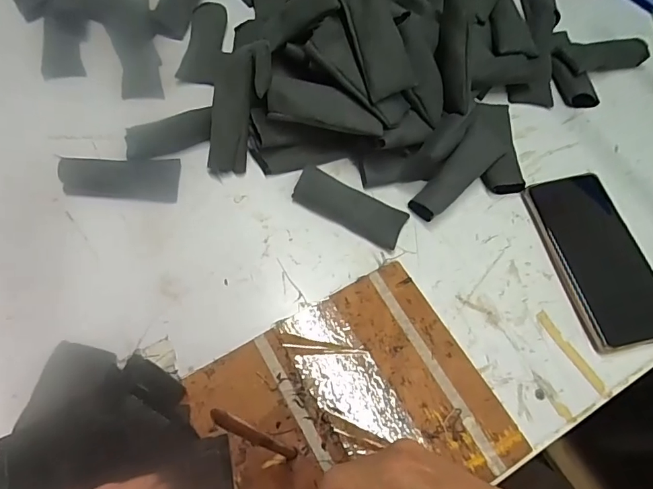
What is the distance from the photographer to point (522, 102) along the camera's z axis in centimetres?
49.2

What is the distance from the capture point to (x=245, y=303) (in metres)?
0.394

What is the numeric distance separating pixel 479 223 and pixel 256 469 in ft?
0.927

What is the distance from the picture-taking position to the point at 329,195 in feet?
1.431

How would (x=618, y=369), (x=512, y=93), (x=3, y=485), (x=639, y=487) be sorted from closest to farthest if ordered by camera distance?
(x=3, y=485) < (x=618, y=369) < (x=512, y=93) < (x=639, y=487)

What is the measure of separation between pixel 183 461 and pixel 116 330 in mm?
122

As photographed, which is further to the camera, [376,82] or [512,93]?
[512,93]

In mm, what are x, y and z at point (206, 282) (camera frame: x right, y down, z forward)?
(-104, 33, 404)

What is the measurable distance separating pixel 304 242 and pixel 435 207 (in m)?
0.122

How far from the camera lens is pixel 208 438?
1.102 ft

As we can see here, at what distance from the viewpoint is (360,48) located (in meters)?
0.381

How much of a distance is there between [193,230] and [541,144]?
0.354 meters

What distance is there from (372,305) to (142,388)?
18.7 cm

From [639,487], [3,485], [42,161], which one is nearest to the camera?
[3,485]

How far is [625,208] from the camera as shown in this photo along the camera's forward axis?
1.409 feet

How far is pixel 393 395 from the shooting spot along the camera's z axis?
1.155 ft

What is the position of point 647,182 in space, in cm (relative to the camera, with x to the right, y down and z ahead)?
(31.6, -6.1, 45.6)

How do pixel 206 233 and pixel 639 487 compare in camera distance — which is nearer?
pixel 206 233

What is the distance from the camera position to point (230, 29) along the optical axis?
1.749ft

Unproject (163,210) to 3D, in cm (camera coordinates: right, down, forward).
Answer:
(-15.3, -3.2, 43.5)

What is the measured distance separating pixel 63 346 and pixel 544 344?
391mm

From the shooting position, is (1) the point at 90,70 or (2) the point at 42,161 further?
(1) the point at 90,70

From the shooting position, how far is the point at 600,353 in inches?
14.88
